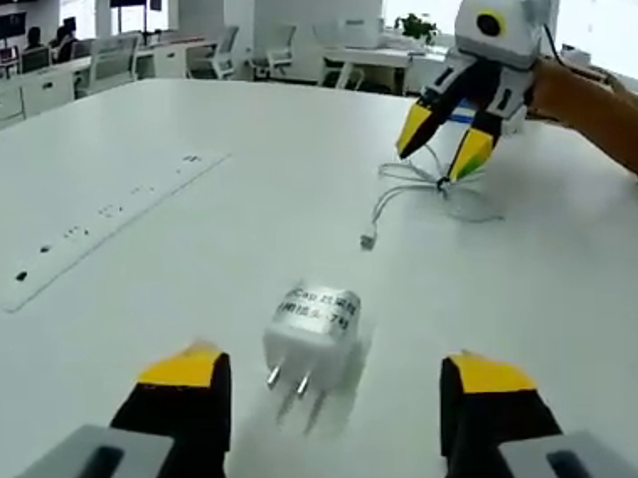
Question: For the point at (216, 219) and the point at (421, 406), which is farther from the camera?
Answer: point at (216, 219)

Question: The point at (216, 219) from the point at (576, 393), distance? Give it in centimetres.
Answer: 28.9

Question: which one closer to camera, the point at (327, 226) or the point at (340, 362)?
Answer: point at (340, 362)

Question: how far away is the point at (276, 41) from the camera in this shot
Give it in centimetres.
Answer: 403.6

Question: distance camera the point at (576, 393)
Give it in centimetres.
Answer: 14.7

Question: Camera-to-point at (423, 177) range? Give it in centimetres.
Answer: 37.1

